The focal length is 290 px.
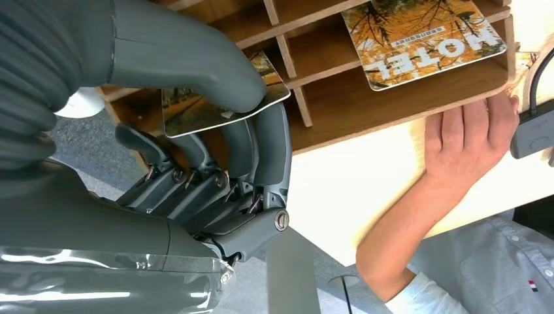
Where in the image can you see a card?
(196, 114)

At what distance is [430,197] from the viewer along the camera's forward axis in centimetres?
36.8

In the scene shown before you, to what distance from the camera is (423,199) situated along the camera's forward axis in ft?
1.231

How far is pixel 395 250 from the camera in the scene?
42.3 centimetres

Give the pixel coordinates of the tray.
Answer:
(392,98)
